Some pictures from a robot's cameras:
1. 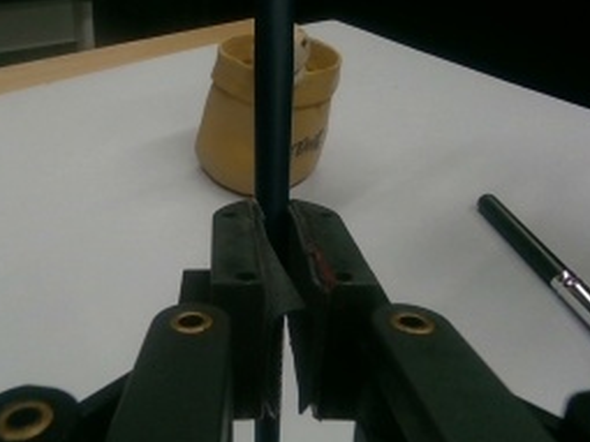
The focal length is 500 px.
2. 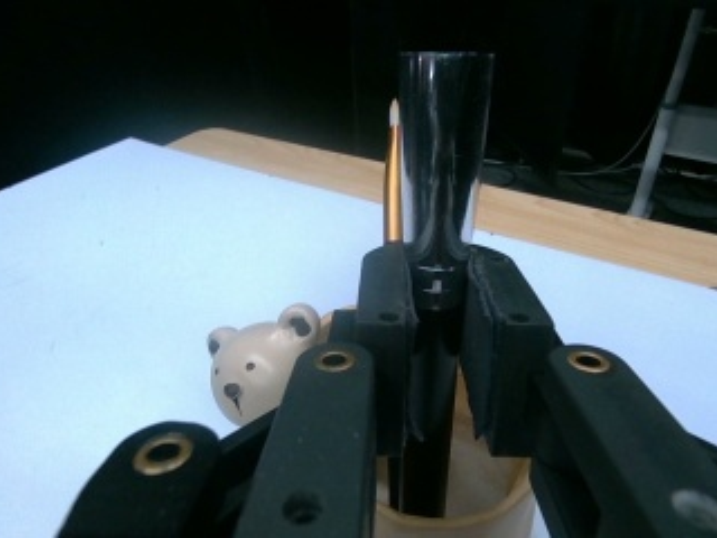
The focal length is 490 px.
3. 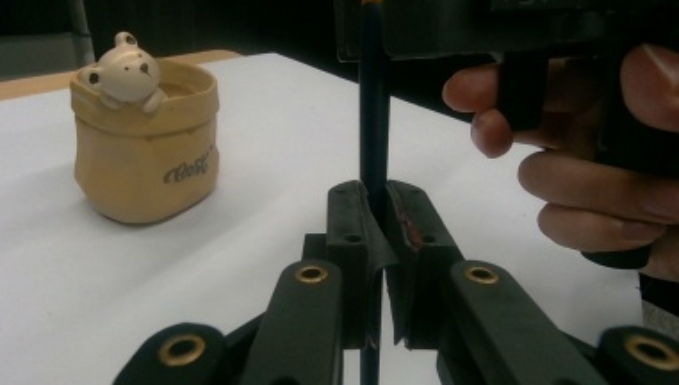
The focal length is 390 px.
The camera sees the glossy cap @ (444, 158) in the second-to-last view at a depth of 3.3 in.
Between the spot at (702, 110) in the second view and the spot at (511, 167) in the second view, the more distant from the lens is the spot at (511, 167) in the second view.
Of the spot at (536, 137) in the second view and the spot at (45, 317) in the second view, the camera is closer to the spot at (45, 317) in the second view.
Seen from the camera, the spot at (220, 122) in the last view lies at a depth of 14.4 in.
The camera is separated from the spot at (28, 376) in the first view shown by 7.3 in.
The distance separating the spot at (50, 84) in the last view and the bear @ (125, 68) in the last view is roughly 12.8 in.
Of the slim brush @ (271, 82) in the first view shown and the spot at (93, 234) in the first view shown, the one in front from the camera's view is the slim brush @ (271, 82) in the first view shown.
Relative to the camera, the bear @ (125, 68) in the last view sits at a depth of 7.0 in.
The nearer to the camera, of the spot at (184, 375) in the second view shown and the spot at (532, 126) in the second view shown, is the spot at (184, 375) in the second view shown.
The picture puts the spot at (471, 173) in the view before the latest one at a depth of 3.4 in.
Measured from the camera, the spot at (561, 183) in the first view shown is 15.4 in away.
